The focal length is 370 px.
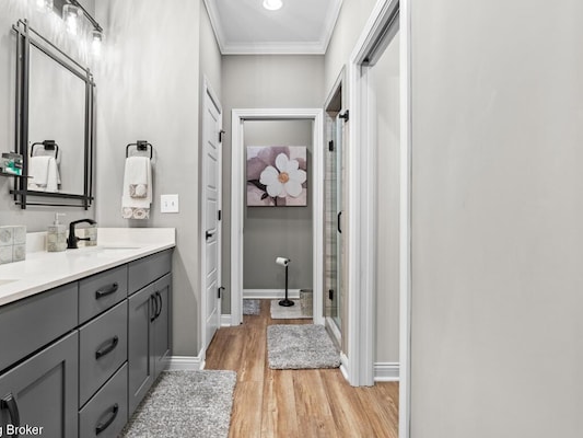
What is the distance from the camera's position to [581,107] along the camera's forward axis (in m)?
0.64

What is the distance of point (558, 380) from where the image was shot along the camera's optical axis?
69 cm

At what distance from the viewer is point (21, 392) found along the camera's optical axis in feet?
3.10

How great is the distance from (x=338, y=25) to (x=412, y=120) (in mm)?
1916

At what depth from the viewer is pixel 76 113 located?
2.20 meters

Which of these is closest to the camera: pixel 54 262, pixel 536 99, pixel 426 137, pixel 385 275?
pixel 536 99

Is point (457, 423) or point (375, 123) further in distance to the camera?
point (375, 123)

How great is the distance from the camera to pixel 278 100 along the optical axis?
3.55 m

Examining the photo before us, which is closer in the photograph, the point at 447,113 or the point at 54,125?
the point at 447,113

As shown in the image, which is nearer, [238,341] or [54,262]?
[54,262]

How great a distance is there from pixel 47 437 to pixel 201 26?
250 centimetres

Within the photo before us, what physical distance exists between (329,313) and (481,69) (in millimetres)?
2692

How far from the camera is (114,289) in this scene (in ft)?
5.05

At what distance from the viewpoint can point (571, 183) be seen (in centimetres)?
66

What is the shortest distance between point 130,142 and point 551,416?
98.0 inches

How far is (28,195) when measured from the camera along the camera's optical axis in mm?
1794

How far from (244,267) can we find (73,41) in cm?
311

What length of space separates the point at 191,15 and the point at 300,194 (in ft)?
8.34

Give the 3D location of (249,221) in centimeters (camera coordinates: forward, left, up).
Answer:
(469, 53, -3)

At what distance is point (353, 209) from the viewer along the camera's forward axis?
2320 mm

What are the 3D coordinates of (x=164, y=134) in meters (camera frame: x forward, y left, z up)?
(2.46, 0.86, 0.57)

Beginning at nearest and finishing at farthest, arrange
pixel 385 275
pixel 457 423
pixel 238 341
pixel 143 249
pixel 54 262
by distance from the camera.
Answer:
pixel 457 423 < pixel 54 262 < pixel 143 249 < pixel 385 275 < pixel 238 341

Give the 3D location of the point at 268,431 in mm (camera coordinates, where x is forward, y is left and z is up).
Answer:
(1813, 115, -1037)
